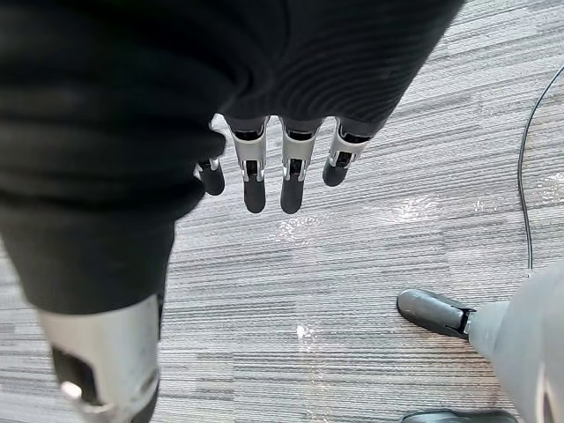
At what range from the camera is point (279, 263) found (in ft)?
2.032

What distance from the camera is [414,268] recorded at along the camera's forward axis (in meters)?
0.524

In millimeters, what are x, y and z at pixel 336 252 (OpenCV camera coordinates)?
(134, 68, 580)

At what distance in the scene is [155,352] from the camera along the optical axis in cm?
6.7

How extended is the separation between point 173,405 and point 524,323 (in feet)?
2.366

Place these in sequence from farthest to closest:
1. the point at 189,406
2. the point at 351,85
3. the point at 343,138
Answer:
the point at 189,406 > the point at 343,138 > the point at 351,85

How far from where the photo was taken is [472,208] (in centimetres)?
51.2

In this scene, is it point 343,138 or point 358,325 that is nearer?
point 343,138

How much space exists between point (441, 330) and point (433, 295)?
5.9cm

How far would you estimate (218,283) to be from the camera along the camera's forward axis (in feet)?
2.188

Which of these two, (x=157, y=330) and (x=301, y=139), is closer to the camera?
(x=157, y=330)

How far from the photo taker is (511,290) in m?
0.468

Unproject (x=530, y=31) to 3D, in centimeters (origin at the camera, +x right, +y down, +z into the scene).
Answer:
(53.3, -39.4, 53.6)

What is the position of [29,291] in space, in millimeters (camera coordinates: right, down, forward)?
(-46, 13, 50)

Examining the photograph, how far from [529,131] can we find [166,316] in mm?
902

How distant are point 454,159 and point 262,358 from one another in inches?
22.91

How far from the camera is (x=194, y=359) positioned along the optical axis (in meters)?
0.648

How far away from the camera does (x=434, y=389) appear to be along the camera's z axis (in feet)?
1.567

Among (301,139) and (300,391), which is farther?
(300,391)

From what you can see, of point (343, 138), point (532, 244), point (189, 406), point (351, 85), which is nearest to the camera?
point (351, 85)

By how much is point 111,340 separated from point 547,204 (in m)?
0.675

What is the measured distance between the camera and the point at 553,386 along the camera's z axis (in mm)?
155

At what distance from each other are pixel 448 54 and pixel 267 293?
668mm
